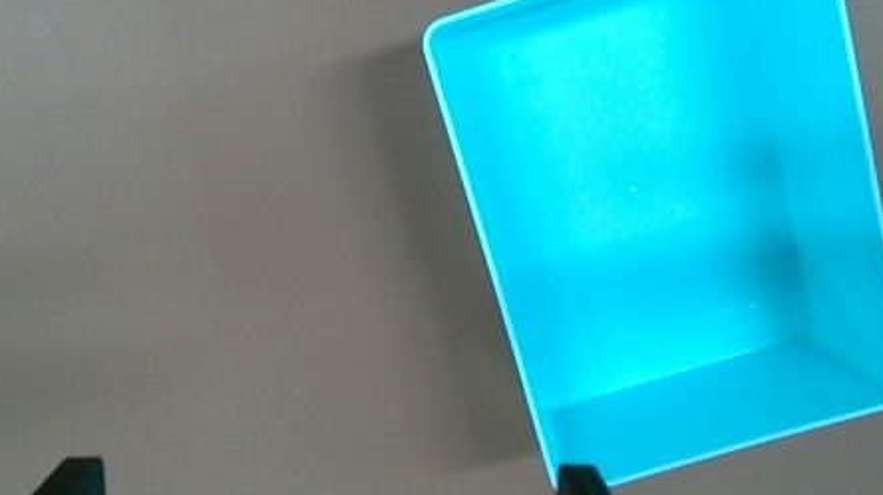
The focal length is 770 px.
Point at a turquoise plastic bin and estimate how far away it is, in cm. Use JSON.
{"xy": [655, 112], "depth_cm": 55.2}
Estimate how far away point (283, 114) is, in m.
0.554
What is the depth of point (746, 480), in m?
0.611
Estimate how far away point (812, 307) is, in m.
0.574
